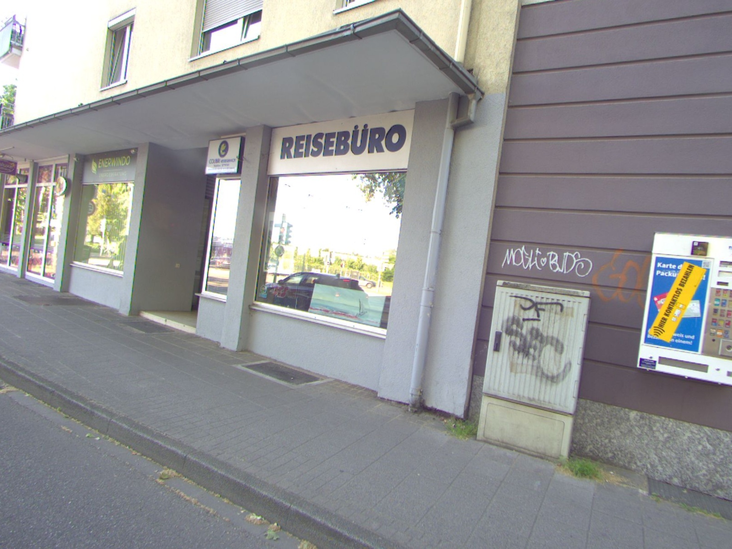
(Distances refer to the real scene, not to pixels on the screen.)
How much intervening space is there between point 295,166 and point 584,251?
3909 millimetres

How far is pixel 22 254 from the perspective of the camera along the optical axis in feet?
42.4

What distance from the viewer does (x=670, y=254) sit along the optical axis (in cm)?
334

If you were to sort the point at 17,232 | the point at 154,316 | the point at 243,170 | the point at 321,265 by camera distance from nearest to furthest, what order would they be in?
the point at 243,170
the point at 154,316
the point at 321,265
the point at 17,232

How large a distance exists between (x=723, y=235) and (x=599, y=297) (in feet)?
3.23

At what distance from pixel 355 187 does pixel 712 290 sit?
516 centimetres

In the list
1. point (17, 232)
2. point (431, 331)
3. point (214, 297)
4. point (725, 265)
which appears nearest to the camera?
point (725, 265)

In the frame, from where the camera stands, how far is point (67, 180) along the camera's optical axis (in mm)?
11054

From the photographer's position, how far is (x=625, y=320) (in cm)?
370

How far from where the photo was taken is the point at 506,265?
13.9 feet

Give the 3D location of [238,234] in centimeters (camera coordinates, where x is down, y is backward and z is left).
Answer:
(-57, -672, 186)

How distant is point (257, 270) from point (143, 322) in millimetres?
3081

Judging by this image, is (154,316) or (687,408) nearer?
(687,408)

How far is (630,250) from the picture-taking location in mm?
3726

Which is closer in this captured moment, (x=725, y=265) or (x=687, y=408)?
(x=725, y=265)

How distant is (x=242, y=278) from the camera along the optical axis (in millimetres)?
6595

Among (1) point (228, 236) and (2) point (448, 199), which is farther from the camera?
(1) point (228, 236)

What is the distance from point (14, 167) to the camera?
12620 mm

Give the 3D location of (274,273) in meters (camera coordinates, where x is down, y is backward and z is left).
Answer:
(-0.01, -6.47, 1.29)

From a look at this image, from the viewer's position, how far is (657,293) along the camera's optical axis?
337cm

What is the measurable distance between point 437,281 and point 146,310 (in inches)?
260

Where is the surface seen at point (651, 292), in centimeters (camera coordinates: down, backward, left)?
(14, -358, -233)

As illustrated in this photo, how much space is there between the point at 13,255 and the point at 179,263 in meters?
7.92
